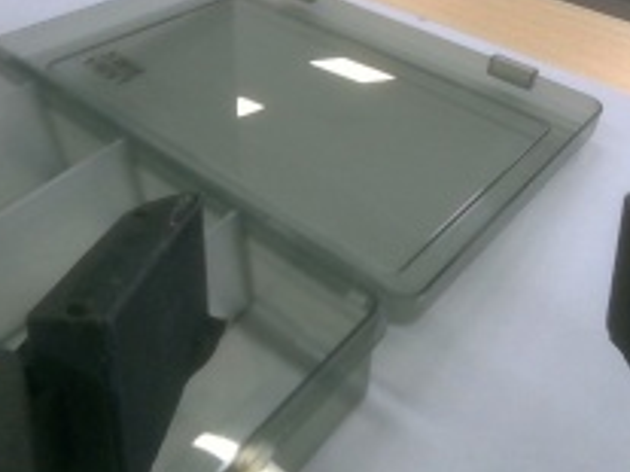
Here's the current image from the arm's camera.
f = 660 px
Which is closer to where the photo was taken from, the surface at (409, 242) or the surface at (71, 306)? the surface at (71, 306)
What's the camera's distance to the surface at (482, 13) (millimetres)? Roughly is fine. 356 millimetres
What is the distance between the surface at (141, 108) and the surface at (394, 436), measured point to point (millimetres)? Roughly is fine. 165 millimetres
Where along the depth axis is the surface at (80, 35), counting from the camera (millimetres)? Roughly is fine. 284 millimetres
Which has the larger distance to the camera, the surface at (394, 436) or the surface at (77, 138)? the surface at (77, 138)
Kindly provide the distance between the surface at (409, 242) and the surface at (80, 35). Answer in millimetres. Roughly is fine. 172 millimetres
